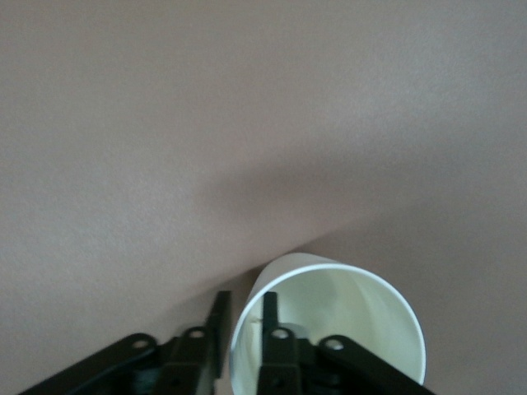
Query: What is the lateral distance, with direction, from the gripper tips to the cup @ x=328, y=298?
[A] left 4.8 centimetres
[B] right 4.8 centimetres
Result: B
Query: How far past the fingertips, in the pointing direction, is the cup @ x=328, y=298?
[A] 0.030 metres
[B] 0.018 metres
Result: A
